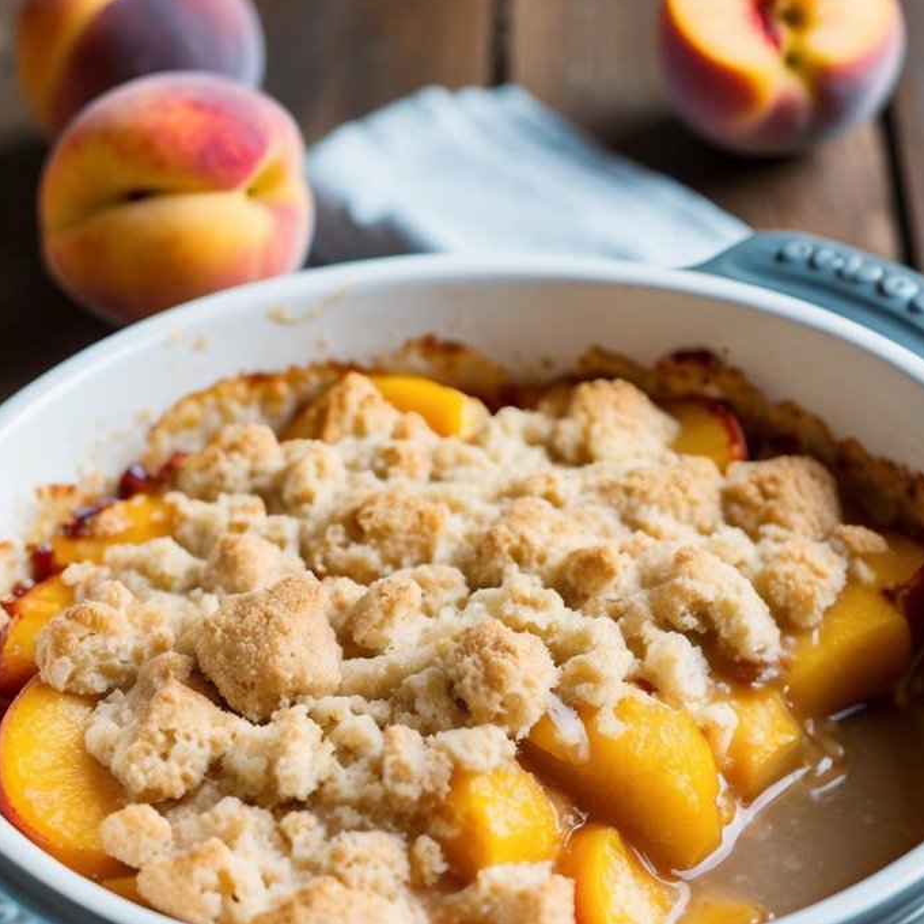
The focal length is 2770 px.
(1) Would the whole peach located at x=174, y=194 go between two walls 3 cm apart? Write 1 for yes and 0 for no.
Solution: 0
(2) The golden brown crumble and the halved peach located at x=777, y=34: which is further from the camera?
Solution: The halved peach.
